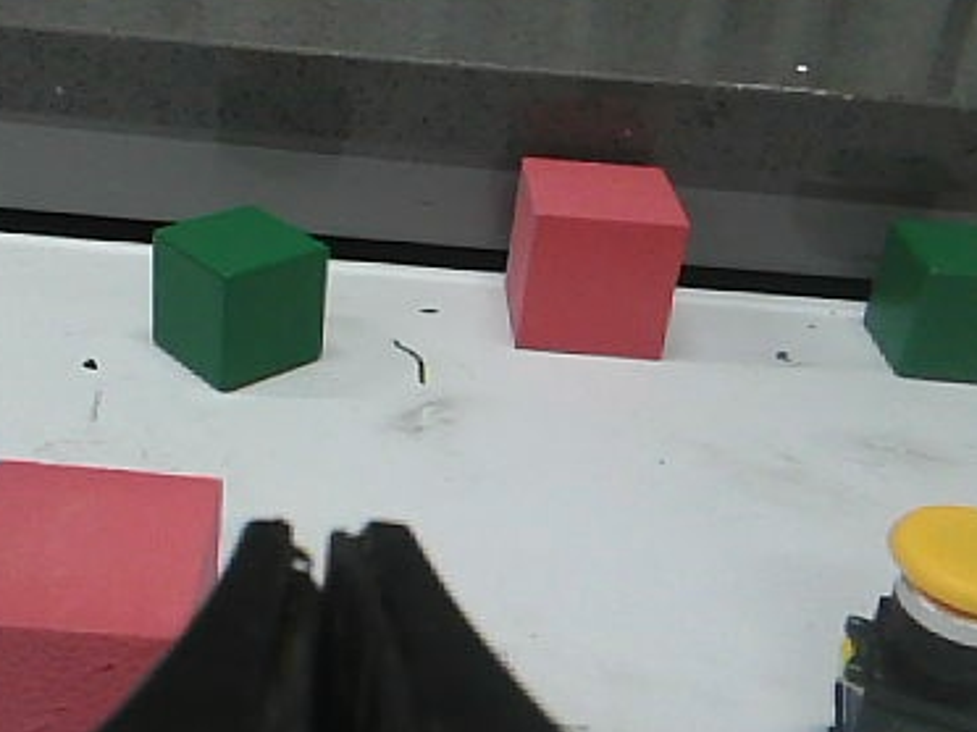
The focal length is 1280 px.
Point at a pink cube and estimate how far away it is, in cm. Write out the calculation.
Location: (597, 242)
Edge pixels: (589, 354), (603, 163)
Apparent span = √((603 - 589)² + (354 - 163)²) = 192 px
Physical span ≈ 8.1 cm
Distance from the camera = focal length × physical span / apparent span = 1280 × 8.1 / 192 = 54.0 cm
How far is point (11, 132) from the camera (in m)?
0.57
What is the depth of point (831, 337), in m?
0.55
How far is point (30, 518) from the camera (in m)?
0.30
